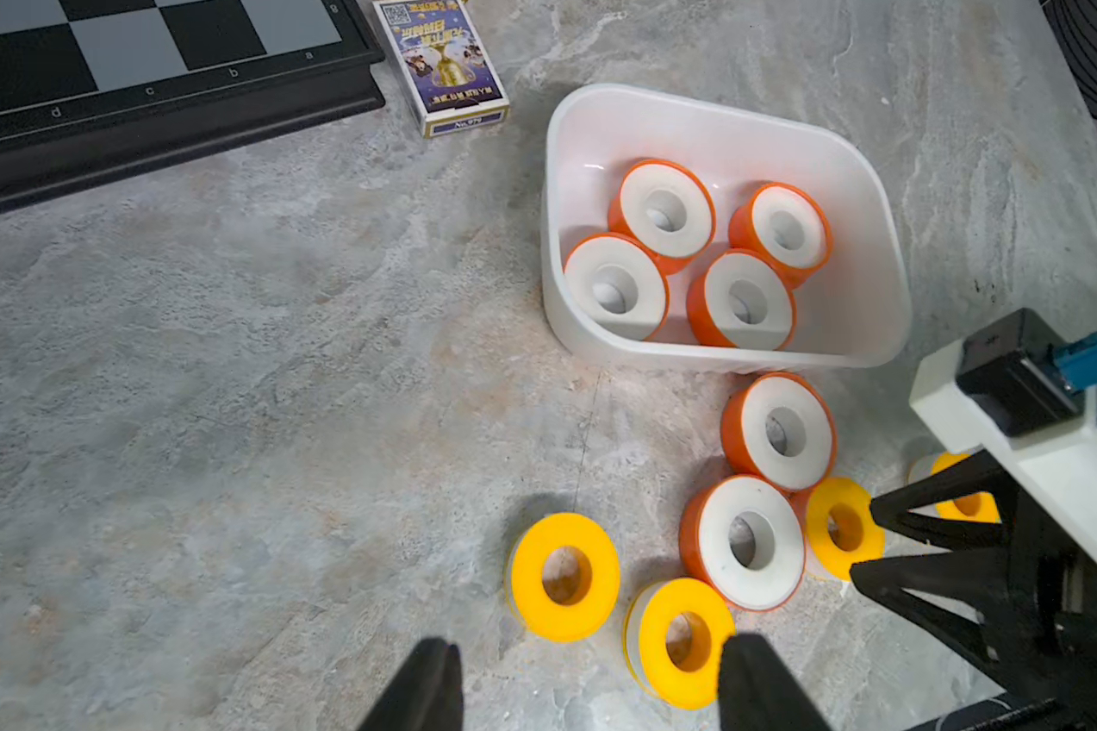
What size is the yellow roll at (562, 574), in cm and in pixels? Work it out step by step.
True span ≈ 6.0 cm
Edge pixels: (528, 530), (601, 625)
Span in pixels = √((601 − 528)² + (625 − 530)²) = 120 px
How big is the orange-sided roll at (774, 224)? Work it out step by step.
True span ≈ 7.2 cm
Edge pixels: (744, 201), (825, 262)
Span in pixels = √((825 − 744)² + (262 − 201)²) = 101 px
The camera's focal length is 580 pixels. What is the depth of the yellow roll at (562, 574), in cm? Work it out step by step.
Distance = focal length × true span / span in pixels = 580 × 6.0 / 120 = 29.0 cm
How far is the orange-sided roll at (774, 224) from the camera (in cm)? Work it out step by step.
Distance = focal length × true span / span in pixels = 580 × 7.2 / 101 = 41.3 cm
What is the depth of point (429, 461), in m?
0.32
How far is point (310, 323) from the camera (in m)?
0.32
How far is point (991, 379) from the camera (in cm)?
21.4
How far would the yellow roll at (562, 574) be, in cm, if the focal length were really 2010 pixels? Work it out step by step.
Distance = focal length × true span / span in pixels = 2010 × 6.0 / 120 = 100.5 cm
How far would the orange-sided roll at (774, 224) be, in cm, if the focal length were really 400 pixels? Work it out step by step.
Distance = focal length × true span / span in pixels = 400 × 7.2 / 101 = 28.5 cm
